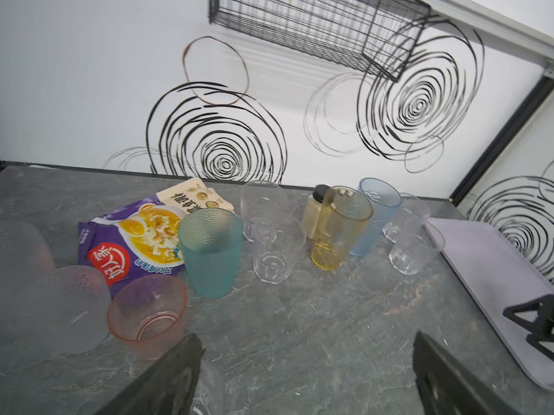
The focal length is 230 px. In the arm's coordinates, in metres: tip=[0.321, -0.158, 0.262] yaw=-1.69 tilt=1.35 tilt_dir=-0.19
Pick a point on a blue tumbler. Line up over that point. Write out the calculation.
Blue tumbler: at (382, 195)
Where the gripper would land: below the image
Offset right in the image: about 0.188 m
Offset up in the image: about 0.312 m
Image right, in the arm's axes = (cos(yaw), sin(yaw)) = (cos(-1.69), sin(-1.69)) = (-0.119, -0.993)
Image up, in the arm's axes = (-sin(yaw), cos(yaw)) = (0.993, -0.119)
Move = offset right * image right + offset up * image up = 0.188 * (-0.119, -0.993) + 0.312 * (0.993, -0.119) = (0.287, -0.224) m
Target = tip + move = (0.321, -0.158) + (0.287, -0.224) = (0.608, -0.382) m
Length of the move = sqrt(0.287^2 + (-0.224)^2) = 0.364 m
Lined up already (within 0.02 m)? 0.364 >= 0.02, so no
